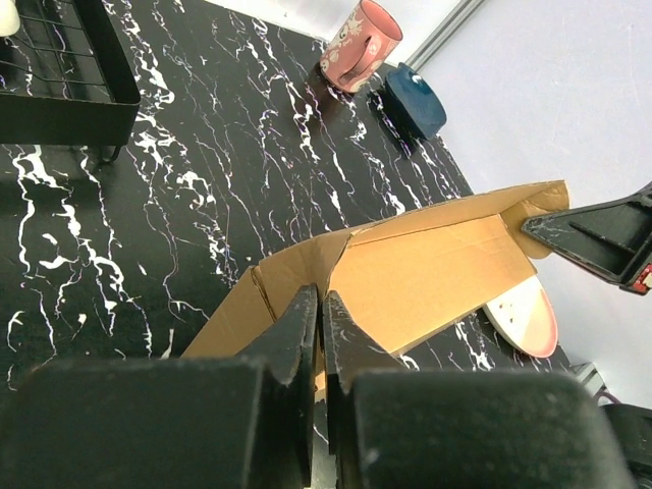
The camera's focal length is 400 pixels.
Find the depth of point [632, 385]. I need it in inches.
26.7 inches
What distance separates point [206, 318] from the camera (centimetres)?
34.1 centimetres
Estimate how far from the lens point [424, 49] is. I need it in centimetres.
88.6 centimetres
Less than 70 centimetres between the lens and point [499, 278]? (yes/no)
Yes
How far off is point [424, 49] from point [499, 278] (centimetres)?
76.5 centimetres
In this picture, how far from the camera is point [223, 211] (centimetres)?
40.7 centimetres
